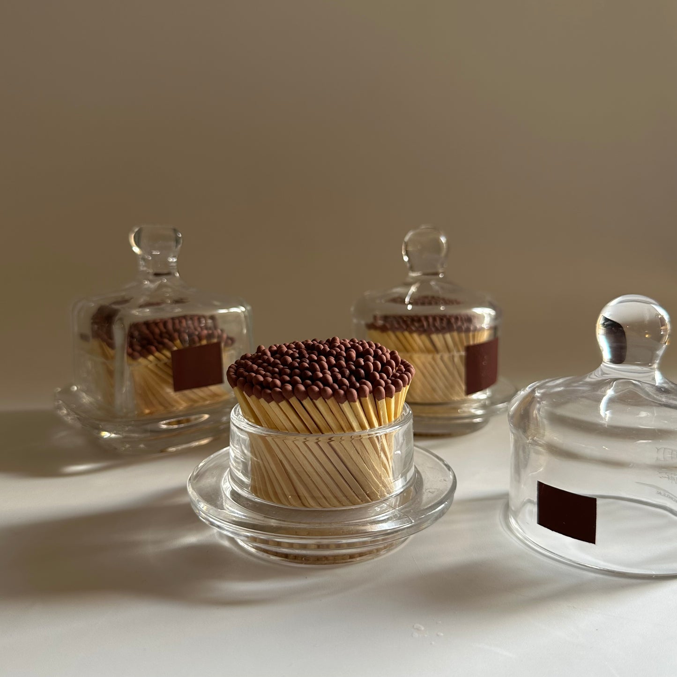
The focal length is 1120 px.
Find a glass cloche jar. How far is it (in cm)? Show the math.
Position in the image: (155, 355)
Edge pixels: (130, 451), (179, 234)
Size in pixels = sqrt((179 - 130)^2 + (451 - 234)^2) = 222 px
Real size: about 10.6 cm
Depth = focal length * real size / size in pixels = 1120 * 10.6 / 222 = 53.5 cm
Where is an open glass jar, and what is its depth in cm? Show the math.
Position in the image: (320, 492)
Edge pixels: (188, 492), (454, 490)
Size in pixels = sqrt((454 - 188)^2 + (492 - 490)^2) = 266 px
Real size: about 9.8 cm
Depth = focal length * real size / size in pixels = 1120 * 9.8 / 266 = 41.3 cm
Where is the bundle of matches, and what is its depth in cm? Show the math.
Position in the image: (322, 409)
Edge pixels: (320, 507), (323, 342)
Size in pixels = sqrt((323 - 320)^2 + (507 - 342)^2) = 165 px
Real size: about 6.1 cm
Depth = focal length * real size / size in pixels = 1120 * 6.1 / 165 = 41.4 cm
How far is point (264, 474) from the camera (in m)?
0.416
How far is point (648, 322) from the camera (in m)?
0.407
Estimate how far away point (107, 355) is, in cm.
52.3
